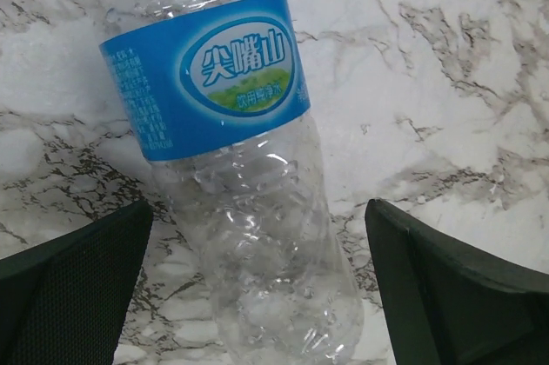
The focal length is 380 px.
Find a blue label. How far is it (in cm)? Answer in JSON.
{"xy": [206, 71], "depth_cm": 10.6}
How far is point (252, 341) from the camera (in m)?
0.140
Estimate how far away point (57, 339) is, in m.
0.085
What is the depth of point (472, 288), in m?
0.073
